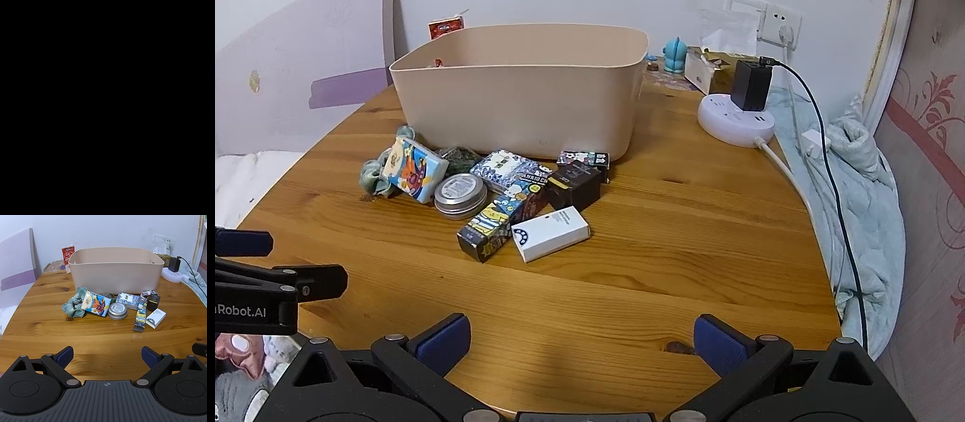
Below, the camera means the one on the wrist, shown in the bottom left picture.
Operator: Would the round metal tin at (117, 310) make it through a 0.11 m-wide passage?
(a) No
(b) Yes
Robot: b
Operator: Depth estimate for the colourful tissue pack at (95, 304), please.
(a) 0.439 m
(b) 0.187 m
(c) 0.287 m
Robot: c
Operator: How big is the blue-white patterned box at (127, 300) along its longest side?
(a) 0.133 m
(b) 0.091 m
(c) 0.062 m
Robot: c
